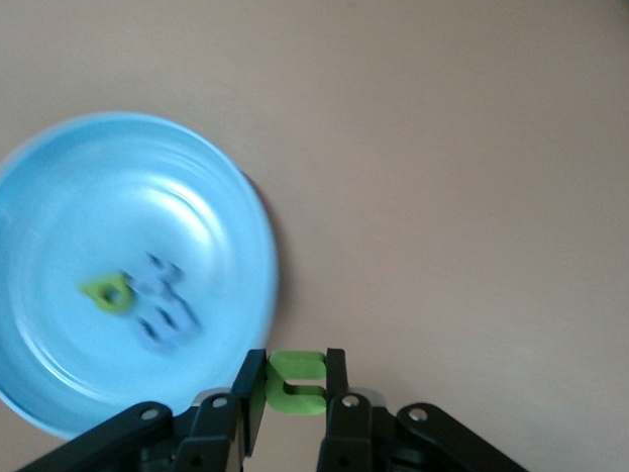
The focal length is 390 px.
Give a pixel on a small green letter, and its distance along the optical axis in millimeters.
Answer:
(109, 293), 253 millimeters

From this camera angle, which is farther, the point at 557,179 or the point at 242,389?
the point at 557,179

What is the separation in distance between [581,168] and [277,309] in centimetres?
21.7

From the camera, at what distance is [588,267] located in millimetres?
244

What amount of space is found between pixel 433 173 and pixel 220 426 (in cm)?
20.6

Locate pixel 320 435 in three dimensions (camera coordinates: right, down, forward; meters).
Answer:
(0.004, 0.125, 0.244)

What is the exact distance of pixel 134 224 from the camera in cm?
25.7

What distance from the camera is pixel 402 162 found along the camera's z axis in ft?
0.845

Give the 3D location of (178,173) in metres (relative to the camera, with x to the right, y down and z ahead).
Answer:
(-0.088, -0.041, 0.255)

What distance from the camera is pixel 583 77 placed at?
10.04 inches

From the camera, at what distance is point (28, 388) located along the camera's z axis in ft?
0.795

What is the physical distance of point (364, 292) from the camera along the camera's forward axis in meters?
0.251

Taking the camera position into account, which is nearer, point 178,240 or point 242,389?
point 242,389

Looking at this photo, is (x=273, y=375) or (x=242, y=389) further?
(x=273, y=375)

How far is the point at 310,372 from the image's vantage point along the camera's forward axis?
0.493ft

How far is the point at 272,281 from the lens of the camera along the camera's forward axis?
0.765 ft

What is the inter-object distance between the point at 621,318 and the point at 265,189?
0.790 ft

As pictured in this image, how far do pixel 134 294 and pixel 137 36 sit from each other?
0.592ft
